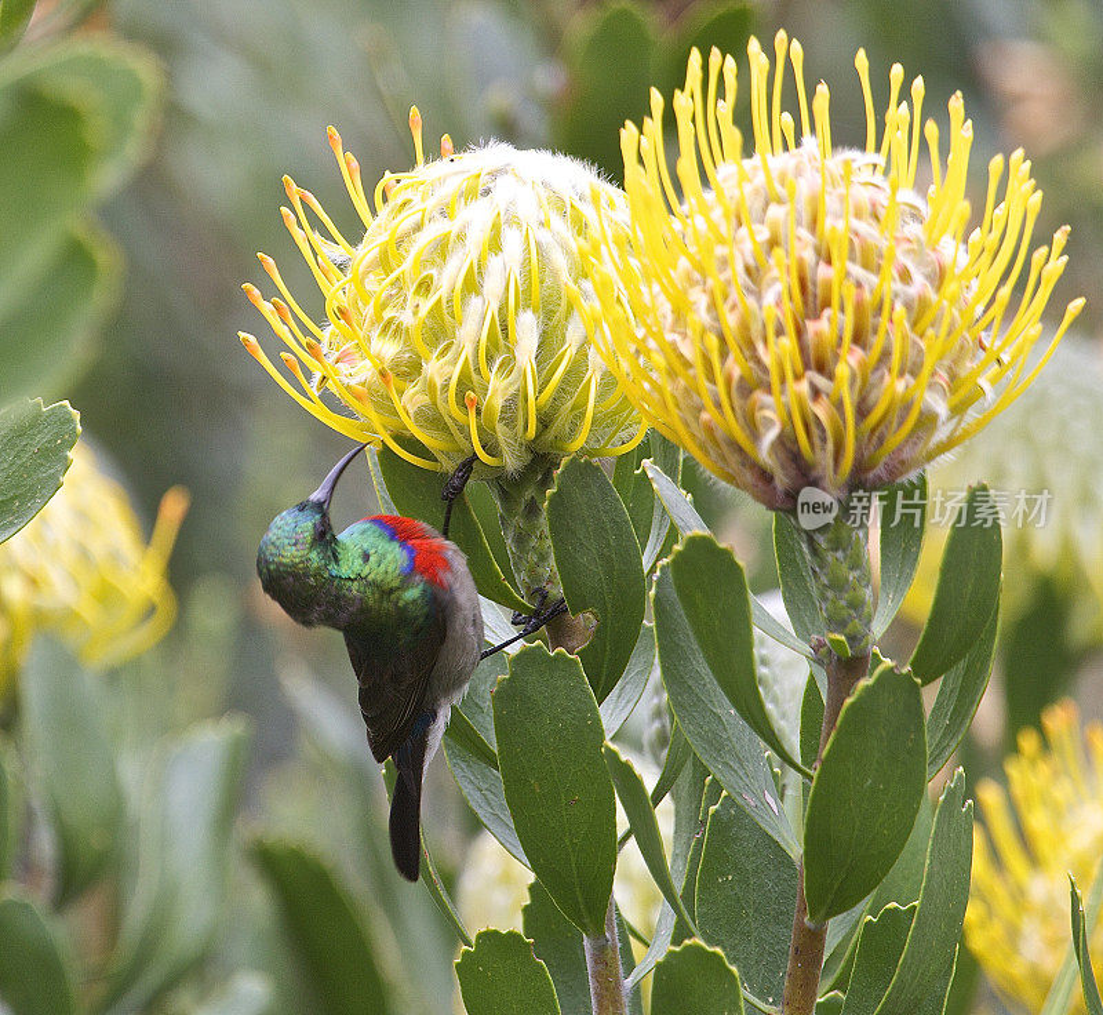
Okay, the green leaf at (713, 716) versus the sunbird: which one's closer to the camera?
green leaf

The green leaf at (713, 716) — real length, in mm? Digits only.
69

